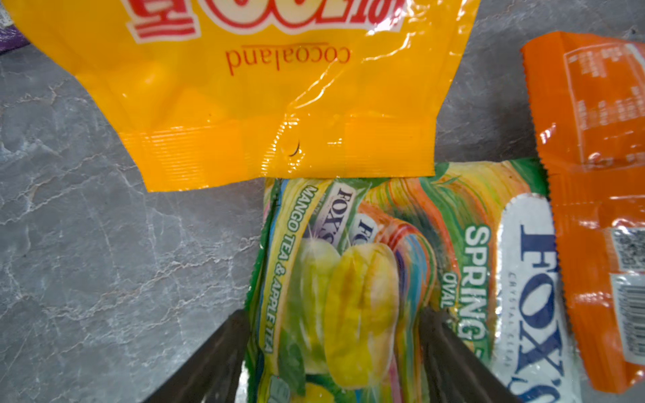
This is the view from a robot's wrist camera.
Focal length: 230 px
Operator: Suppose this photo were printed on window glass so it reads correctly from indoors. Seen from indoors, is the half-cropped orange plastic packet at (x=585, y=72) to the right or left of the green packet at (x=373, y=249)?
[1] left
[2] right
Robot: [2] right
Operator: Rejecting the object shown higher in the frame, which of the half-cropped orange plastic packet at (x=585, y=72) or the green packet at (x=373, y=249) would be chosen?
[1] the half-cropped orange plastic packet
[2] the green packet
Robot: [2] the green packet
Operator: Taking image rows numbered from the bottom, is the row of the half-cropped orange plastic packet at (x=585, y=72) minus the row of the green packet at (x=373, y=249) negative or positive?
[1] negative
[2] positive
Robot: [2] positive
Operator: In a mirror-image copy of this photo, is the green packet at (x=373, y=249) to the left or right of the half-cropped orange plastic packet at (x=585, y=72)?
[1] left
[2] right
Robot: [2] right
